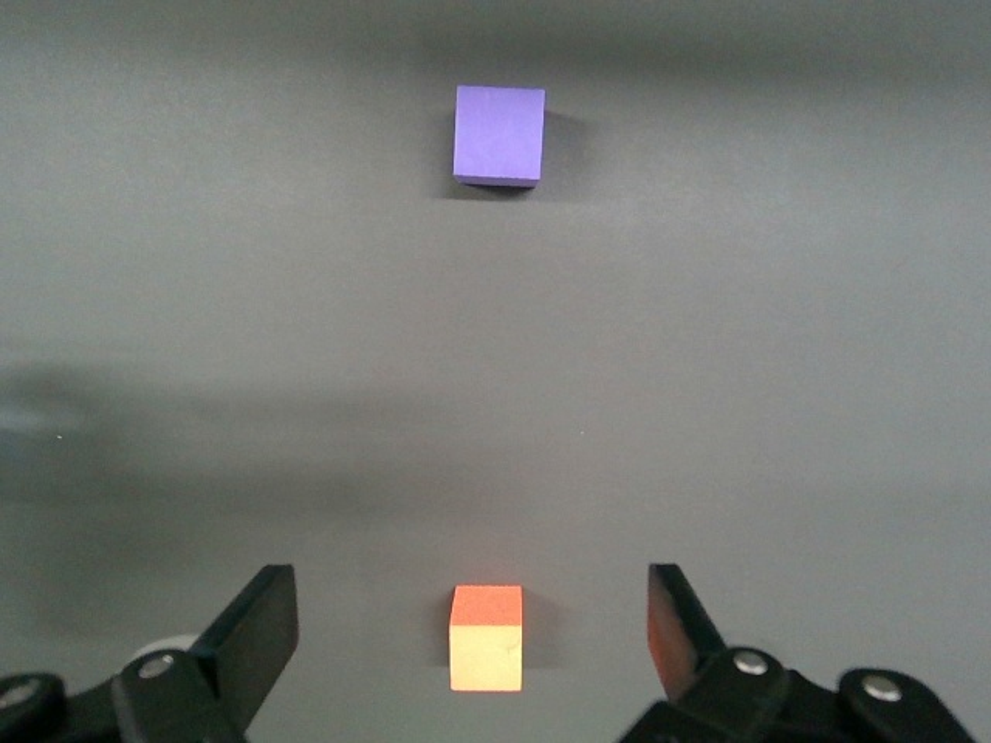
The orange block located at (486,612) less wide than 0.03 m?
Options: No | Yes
No
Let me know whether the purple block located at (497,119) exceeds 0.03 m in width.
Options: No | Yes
Yes
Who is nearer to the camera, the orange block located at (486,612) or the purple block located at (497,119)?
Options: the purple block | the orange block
the purple block
